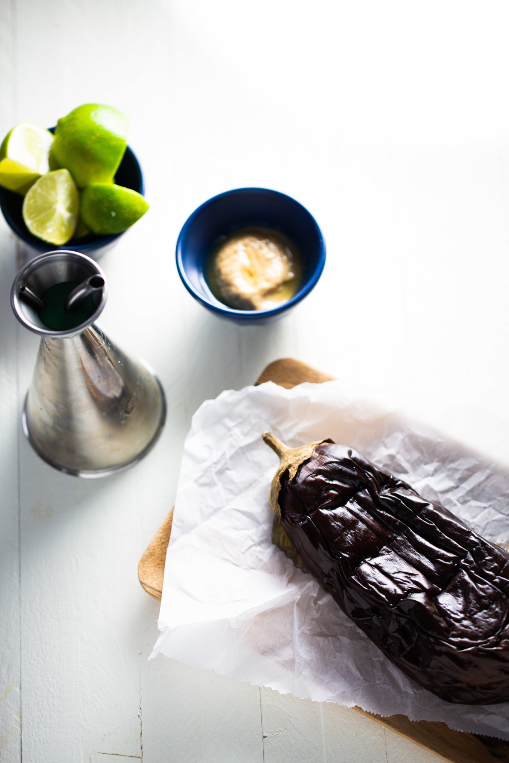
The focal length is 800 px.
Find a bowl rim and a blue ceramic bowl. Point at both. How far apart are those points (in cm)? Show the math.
Bowl rim: at (220, 304), depth: about 46.8 cm
Blue ceramic bowl: at (240, 217), depth: about 48.1 cm
Difference in the image plane: about 5.5 cm
Depth difference = 48.1 - 46.8 = 1.3 cm
Distance = sqrt(difference in the image plane^2 + depth difference^2) = sqrt(5.5^2 + 1.3^2) = 5.7 cm
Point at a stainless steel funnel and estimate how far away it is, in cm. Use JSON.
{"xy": [84, 380], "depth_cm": 40.9}
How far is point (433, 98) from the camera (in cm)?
52.6
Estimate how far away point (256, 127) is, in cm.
51.8
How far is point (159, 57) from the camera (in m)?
0.526
